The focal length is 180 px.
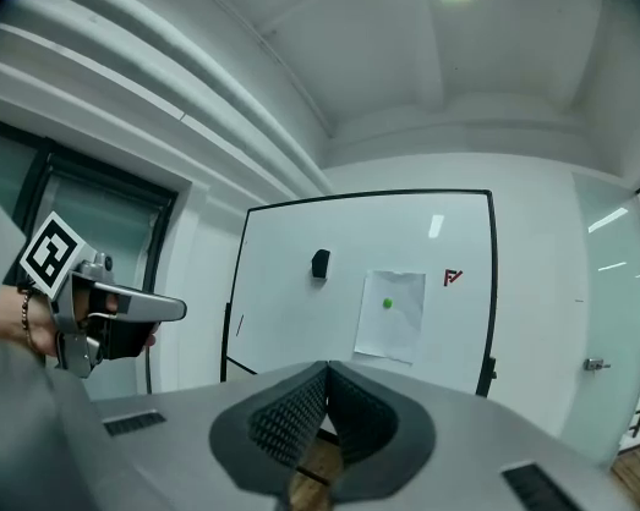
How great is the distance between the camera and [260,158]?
3.268 ft

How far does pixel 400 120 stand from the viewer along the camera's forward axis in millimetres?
1637

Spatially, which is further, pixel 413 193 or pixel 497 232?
pixel 413 193

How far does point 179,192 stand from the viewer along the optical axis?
40.47 inches

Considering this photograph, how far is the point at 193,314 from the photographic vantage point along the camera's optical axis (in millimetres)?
952

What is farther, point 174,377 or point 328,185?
point 328,185

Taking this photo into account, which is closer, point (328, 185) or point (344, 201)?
point (344, 201)

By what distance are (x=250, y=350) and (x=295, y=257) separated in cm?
53.1

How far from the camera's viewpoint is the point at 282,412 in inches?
2.26

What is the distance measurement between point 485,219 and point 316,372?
2.423 ft

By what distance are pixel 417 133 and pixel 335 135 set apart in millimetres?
934

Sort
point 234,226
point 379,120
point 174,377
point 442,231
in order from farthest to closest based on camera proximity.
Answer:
point 379,120, point 234,226, point 174,377, point 442,231

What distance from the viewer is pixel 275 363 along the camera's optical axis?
75.6 centimetres

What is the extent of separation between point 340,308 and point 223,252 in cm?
86.7

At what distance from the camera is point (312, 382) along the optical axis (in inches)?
3.17

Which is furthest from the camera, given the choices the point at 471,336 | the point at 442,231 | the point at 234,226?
the point at 234,226

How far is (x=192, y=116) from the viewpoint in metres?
0.661

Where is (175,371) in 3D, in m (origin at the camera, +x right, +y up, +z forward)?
(-0.834, -0.647, 0.792)

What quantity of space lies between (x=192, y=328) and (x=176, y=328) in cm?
10.6

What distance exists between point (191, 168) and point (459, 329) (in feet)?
4.854

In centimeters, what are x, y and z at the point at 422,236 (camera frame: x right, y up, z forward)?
(36.3, 7.0, 60.3)

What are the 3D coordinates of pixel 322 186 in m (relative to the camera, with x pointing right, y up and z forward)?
(0.016, 0.486, 1.261)

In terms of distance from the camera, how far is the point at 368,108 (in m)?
1.797
